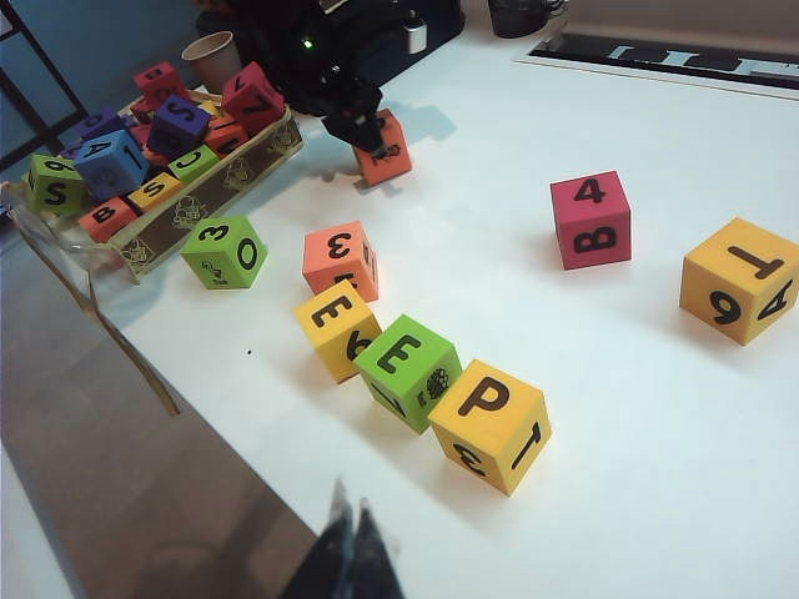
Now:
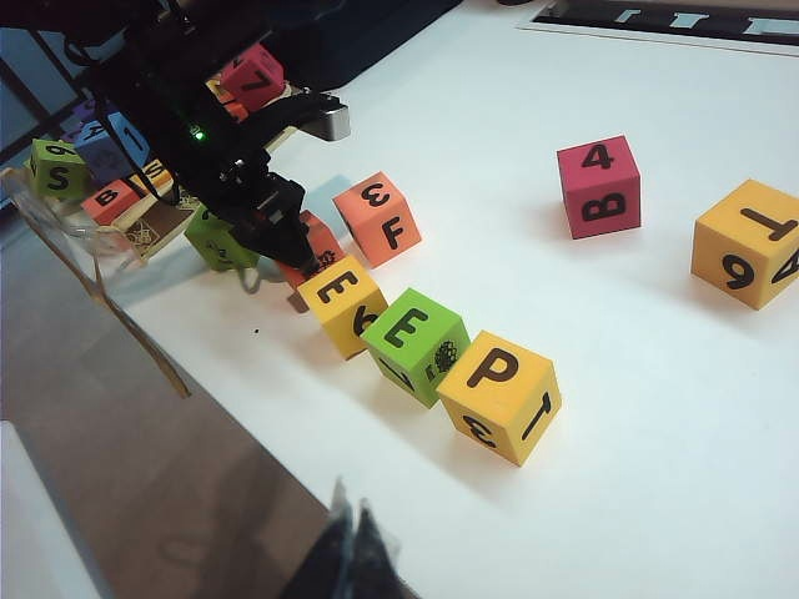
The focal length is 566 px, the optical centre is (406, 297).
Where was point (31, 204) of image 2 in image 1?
[27, 218]
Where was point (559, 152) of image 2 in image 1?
[553, 185]
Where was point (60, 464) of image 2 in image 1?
[42, 479]
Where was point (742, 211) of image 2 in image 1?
[729, 249]
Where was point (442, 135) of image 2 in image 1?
[438, 163]
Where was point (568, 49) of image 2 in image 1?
[563, 83]
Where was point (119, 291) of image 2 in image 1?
[112, 308]
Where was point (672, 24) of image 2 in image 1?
[663, 61]
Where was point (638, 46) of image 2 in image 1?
[631, 83]
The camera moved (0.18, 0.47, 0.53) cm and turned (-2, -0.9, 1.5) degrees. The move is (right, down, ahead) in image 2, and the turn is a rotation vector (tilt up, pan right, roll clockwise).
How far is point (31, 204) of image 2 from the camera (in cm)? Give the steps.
In image 1: (27, 218)
Lens distortion: small
Corrected for the turn = (27, 218) rotated by (2, 0.9, -1.5) degrees = (36, 208)
Parallax in x = 36 − 31 = 5 px, too small to triangulate
Depth by eye ≈ 72.0 cm
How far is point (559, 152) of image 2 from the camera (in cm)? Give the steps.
In image 1: (553, 185)
Lens distortion: small
Corrected for the turn = (553, 185) rotated by (2, 0.9, -1.5) degrees = (560, 160)
Parallax in y = 160 − 152 = 8 px, too small to triangulate
Depth by eye ≈ 44.3 cm
